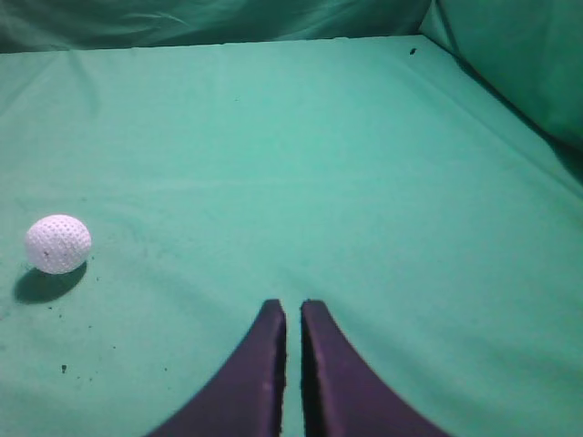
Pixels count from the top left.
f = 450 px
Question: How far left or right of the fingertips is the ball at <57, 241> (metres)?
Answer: left by 0.142 metres

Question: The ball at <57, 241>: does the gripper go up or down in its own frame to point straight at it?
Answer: down

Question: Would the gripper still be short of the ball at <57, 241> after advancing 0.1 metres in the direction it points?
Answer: yep

